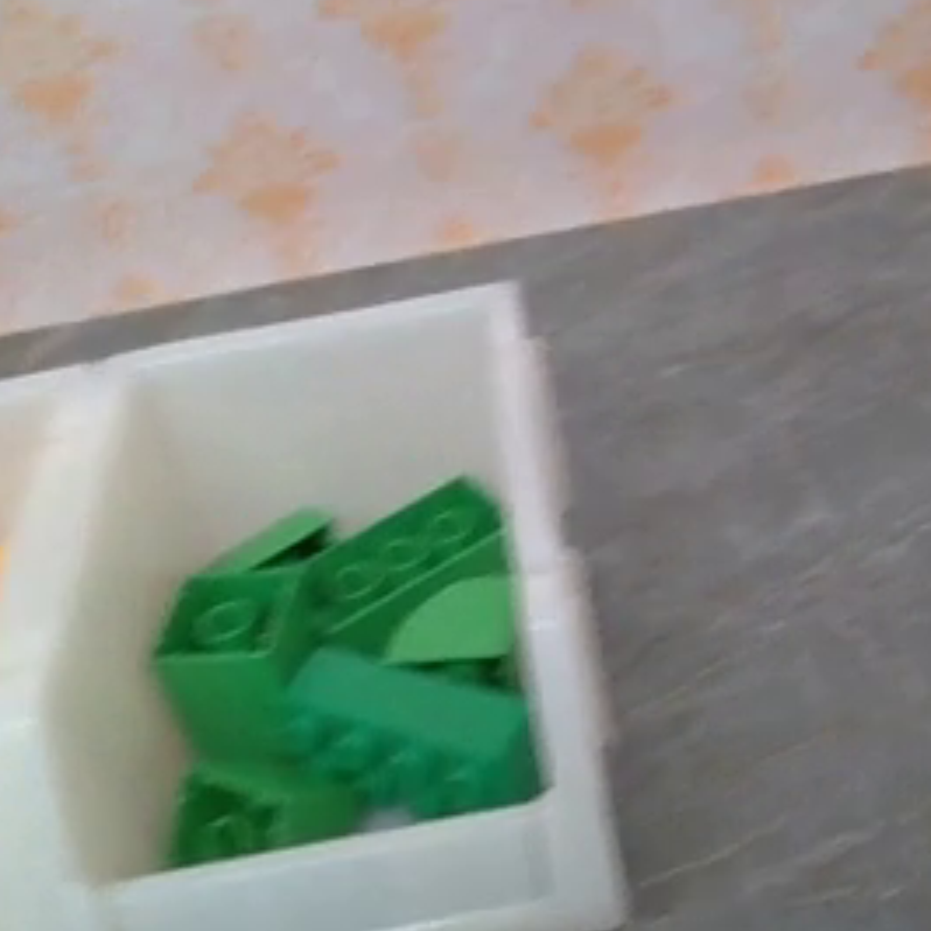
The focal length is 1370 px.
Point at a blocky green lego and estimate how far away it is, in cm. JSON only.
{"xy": [435, 747], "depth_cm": 32.1}
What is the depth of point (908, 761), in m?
0.34
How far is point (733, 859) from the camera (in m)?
0.33
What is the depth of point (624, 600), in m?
0.40
